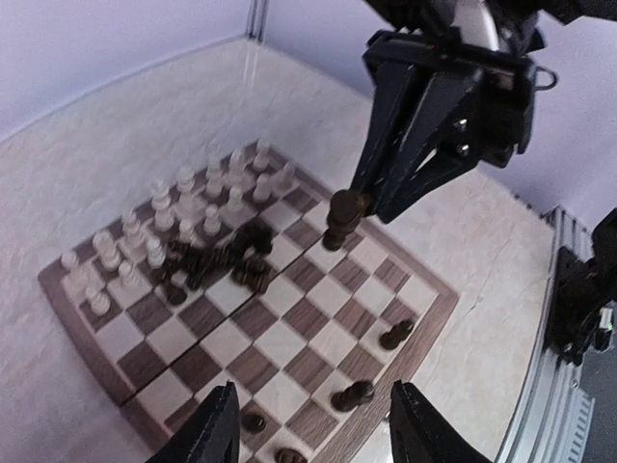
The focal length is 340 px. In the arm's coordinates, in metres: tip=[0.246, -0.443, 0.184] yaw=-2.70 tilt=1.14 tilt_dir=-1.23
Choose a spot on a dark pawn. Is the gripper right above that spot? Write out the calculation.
Dark pawn: pixel (390, 340)
Where the gripper would land: (267, 436)
Gap right in the image ~ 0.095 m
Gap up in the image ~ 0.076 m
Image right, in the arm's axes = (cos(yaw), sin(yaw)) = (cos(-2.70), sin(-2.70)) = (-0.904, -0.427)
Image up, in the arm's axes = (-sin(yaw), cos(yaw)) = (0.427, -0.904)
Move = gap right * image right + gap up * image up = 0.095 * (-0.904, -0.427) + 0.076 * (0.427, -0.904) = (-0.053, -0.109) m
Target = tip + move = (0.246, -0.443) + (-0.053, -0.109) = (0.193, -0.552) m
Length of the move = sqrt((-0.053)**2 + (-0.109)**2) = 0.121 m
Lined up (within 0.02 m)? 0.121 >= 0.02, so no
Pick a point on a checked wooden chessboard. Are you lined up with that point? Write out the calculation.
Checked wooden chessboard: pixel (292, 344)
Where the gripper would land: (267, 436)
Gap right in the image ~ 0.017 m
Gap up in the image ~ 0.073 m
Image right, in the arm's axes = (cos(yaw), sin(yaw)) = (cos(-2.70), sin(-2.70)) = (-0.904, -0.427)
Image up, in the arm's axes = (-sin(yaw), cos(yaw)) = (0.427, -0.904)
Move = gap right * image right + gap up * image up = 0.017 * (-0.904, -0.427) + 0.073 * (0.427, -0.904) = (0.016, -0.073) m
Target = tip + move = (0.246, -0.443) + (0.016, -0.073) = (0.262, -0.516) m
Length of the move = sqrt(0.016**2 + (-0.073)**2) = 0.075 m
Lined up (within 0.02 m)? 0.075 >= 0.02, so no
